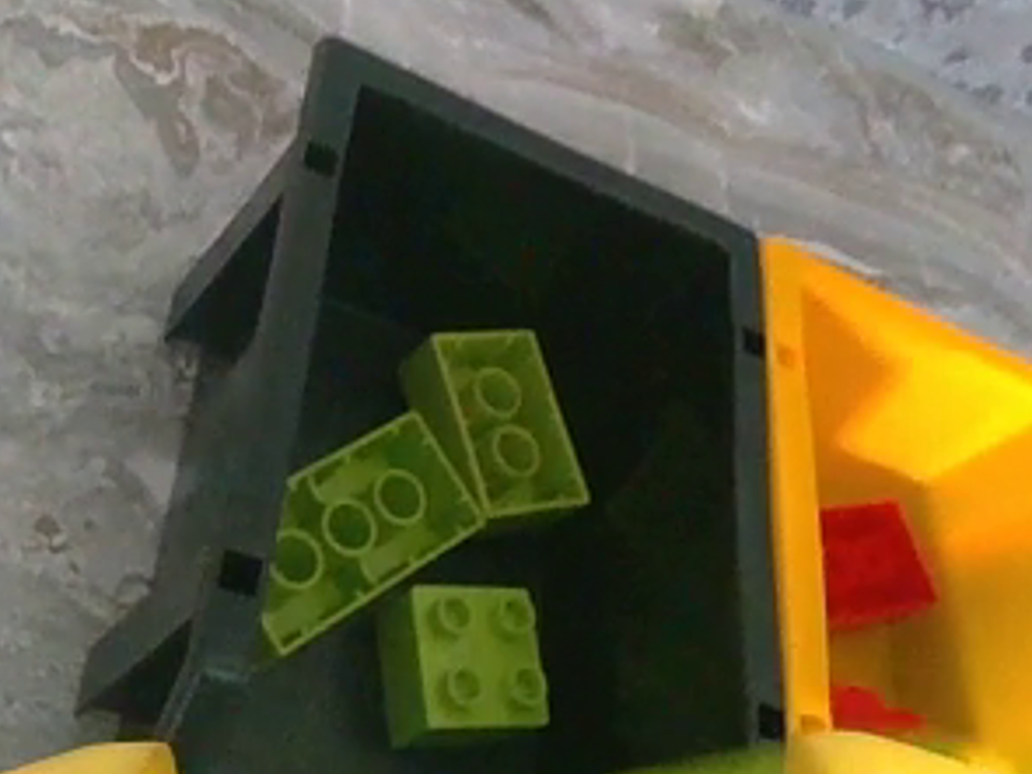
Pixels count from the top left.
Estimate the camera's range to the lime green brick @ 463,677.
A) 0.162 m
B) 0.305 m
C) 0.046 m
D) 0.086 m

B)

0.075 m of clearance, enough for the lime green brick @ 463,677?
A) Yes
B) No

A)

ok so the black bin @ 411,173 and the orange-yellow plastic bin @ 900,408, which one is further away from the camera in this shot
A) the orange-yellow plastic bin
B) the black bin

A)

